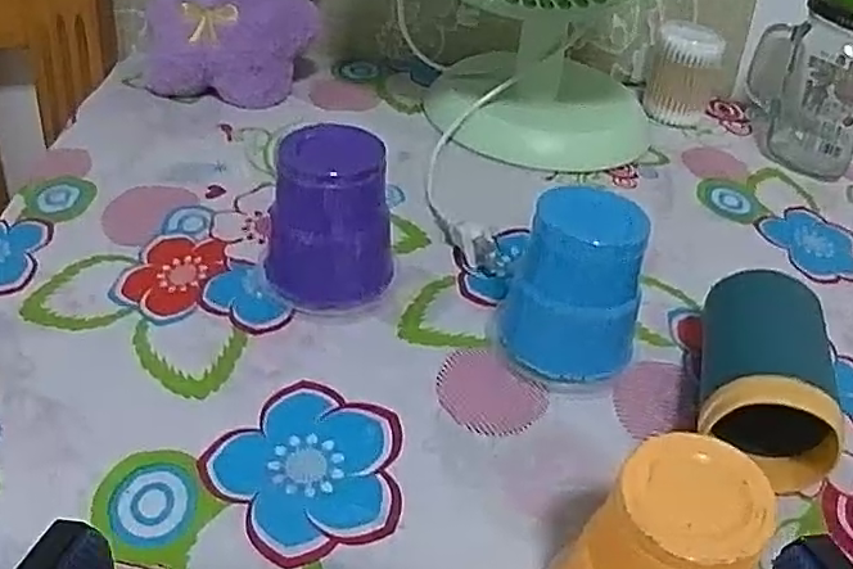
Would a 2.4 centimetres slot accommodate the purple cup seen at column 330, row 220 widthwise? No.
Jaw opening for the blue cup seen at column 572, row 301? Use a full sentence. From the image, the width of the blue cup seen at column 572, row 301 is estimated at 5.8 centimetres.
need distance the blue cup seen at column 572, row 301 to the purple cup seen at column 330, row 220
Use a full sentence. The 3D distance between the blue cup seen at column 572, row 301 and the purple cup seen at column 330, row 220 comes to 11.9 centimetres.
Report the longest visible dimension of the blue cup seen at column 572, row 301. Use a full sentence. Judging from the image, the blue cup seen at column 572, row 301 is about 9.1 centimetres long.
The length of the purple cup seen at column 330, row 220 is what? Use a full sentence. The estimated length of the purple cup seen at column 330, row 220 is 9.4 centimetres.
